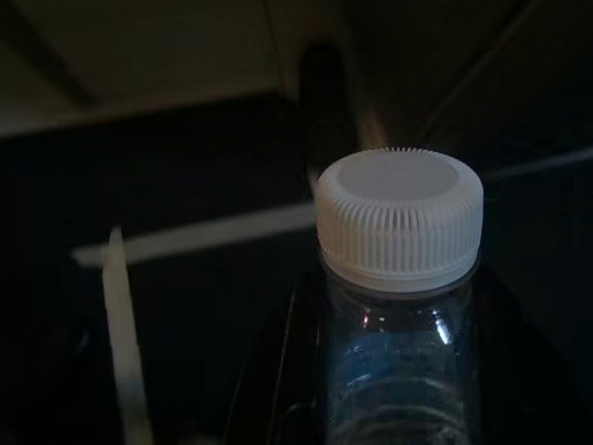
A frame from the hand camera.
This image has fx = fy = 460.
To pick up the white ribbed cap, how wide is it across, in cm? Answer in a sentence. It measures about 2.7 cm.
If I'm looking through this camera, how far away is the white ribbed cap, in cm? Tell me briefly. Depth: 7.0 cm.
